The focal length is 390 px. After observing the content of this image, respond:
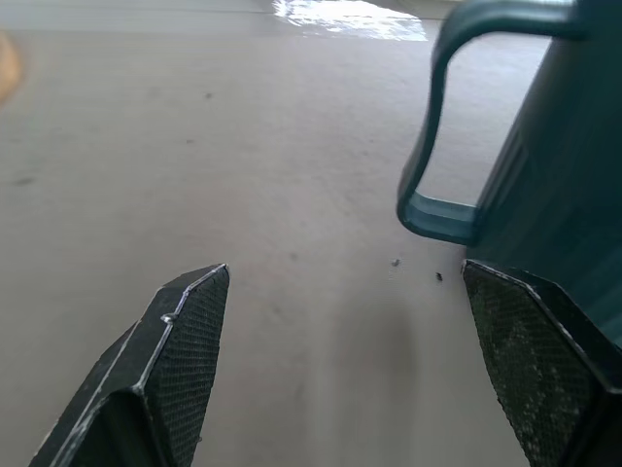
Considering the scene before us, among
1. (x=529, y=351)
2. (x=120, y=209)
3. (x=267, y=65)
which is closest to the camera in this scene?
(x=529, y=351)

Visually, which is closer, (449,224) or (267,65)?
(449,224)

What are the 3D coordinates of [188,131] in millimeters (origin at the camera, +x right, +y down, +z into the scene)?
(-58, -50, 187)

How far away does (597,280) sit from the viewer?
0.093m

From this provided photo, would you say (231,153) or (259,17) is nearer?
(231,153)

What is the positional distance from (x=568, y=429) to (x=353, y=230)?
97 millimetres

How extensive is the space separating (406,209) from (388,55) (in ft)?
0.431

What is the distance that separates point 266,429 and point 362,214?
8.5 cm

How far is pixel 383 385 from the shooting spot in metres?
0.112

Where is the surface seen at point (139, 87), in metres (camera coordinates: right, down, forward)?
(-0.093, -0.081, 0.211)

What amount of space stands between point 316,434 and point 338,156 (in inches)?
4.54

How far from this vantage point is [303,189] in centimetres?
16.3

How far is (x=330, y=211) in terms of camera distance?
0.509ft

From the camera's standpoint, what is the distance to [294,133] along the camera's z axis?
0.608 ft

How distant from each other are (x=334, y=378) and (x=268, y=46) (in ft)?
0.674

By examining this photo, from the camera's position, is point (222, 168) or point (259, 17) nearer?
point (222, 168)

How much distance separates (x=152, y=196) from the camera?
0.526 ft

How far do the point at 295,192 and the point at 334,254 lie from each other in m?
0.035

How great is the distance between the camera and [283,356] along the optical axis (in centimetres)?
11.7

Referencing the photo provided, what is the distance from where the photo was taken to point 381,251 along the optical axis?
0.467 ft

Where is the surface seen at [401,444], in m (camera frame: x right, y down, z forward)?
(0.026, 0.056, 0.102)

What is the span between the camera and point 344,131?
0.609 feet

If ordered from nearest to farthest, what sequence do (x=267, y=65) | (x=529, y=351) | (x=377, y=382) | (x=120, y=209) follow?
(x=529, y=351), (x=377, y=382), (x=120, y=209), (x=267, y=65)
